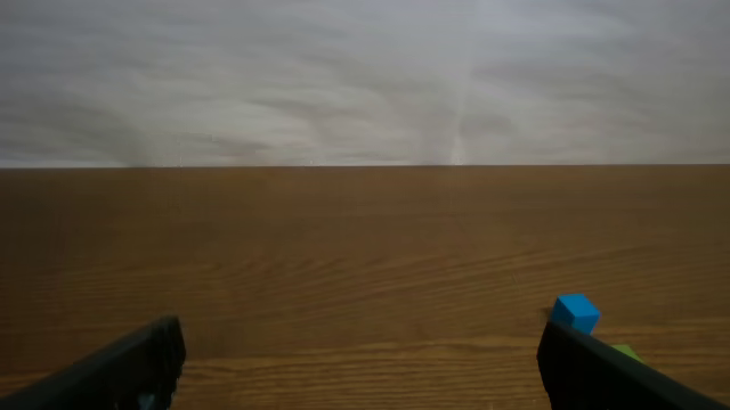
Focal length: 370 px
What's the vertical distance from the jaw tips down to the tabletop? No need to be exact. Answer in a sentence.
To bring its tips level with the tabletop, the hand must descend 0.18 meters.
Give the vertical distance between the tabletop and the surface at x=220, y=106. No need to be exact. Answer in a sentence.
Measured up from the tabletop, the surface at x=220, y=106 is at 0.10 meters.
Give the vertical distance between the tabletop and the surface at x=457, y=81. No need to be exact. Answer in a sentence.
Relative to the tabletop, the height of the surface at x=457, y=81 is 0.15 meters.
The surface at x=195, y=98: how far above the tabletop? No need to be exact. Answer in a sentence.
The surface at x=195, y=98 is 0.11 meters above the tabletop.
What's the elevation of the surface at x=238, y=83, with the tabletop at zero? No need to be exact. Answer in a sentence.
Measured up from the tabletop, the surface at x=238, y=83 is at 0.14 meters.
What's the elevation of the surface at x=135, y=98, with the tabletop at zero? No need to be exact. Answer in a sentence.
Measured up from the tabletop, the surface at x=135, y=98 is at 0.11 meters.
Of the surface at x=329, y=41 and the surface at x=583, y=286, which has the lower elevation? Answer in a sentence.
The one that's lower is the surface at x=583, y=286.
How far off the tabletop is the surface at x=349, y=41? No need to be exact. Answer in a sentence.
Measured up from the tabletop, the surface at x=349, y=41 is at 0.20 meters.
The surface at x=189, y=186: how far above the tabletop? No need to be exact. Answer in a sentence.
Measured up from the tabletop, the surface at x=189, y=186 is at 0.00 meters.
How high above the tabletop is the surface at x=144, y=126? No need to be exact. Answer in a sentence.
The surface at x=144, y=126 is 0.07 meters above the tabletop.
